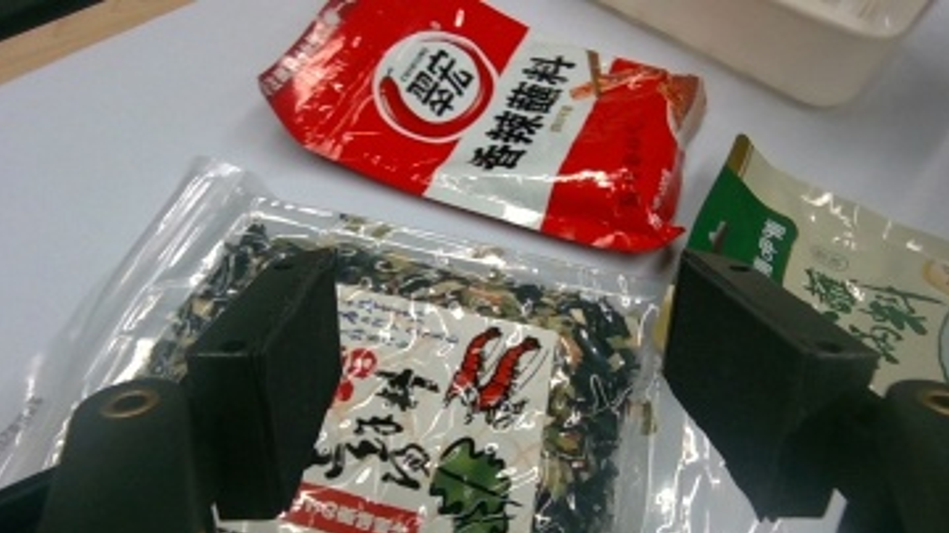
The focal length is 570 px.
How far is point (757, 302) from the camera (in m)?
0.09
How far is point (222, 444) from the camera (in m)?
0.08
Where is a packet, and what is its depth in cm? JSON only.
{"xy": [520, 127], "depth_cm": 29.9}
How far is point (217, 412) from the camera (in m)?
0.07
